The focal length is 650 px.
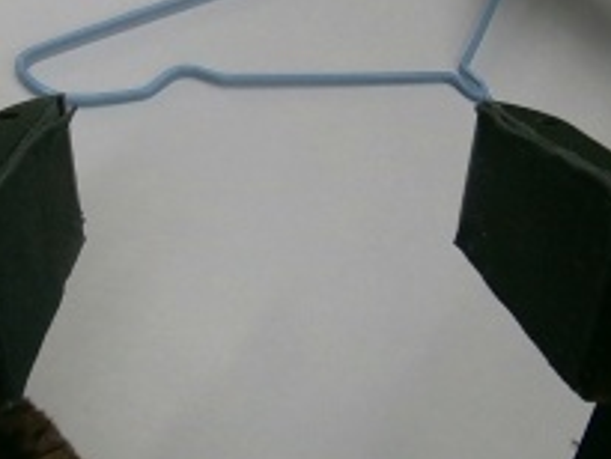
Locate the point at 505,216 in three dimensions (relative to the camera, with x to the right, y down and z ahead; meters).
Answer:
(0.031, -0.002, 0.107)

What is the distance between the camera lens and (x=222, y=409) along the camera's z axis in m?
0.220

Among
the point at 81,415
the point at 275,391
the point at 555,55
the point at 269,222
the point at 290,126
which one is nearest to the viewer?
the point at 81,415

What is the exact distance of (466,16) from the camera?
38.1cm

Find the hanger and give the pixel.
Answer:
(290, 78)

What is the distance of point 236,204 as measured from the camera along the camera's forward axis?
262 millimetres

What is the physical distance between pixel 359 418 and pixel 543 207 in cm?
15.7

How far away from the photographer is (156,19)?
0.975 feet

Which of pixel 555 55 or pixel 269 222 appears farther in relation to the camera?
pixel 555 55

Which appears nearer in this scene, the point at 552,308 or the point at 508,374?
the point at 552,308

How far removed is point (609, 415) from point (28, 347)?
9.81 inches

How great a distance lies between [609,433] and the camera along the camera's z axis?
26.8 cm

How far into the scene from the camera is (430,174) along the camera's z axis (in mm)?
309

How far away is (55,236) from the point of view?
0.324 ft

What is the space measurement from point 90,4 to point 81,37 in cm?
2.2

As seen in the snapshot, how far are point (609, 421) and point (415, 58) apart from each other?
0.193 metres

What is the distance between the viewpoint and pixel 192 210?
0.254 meters

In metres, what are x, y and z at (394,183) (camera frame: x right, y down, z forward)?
(0.039, -0.021, 0.299)
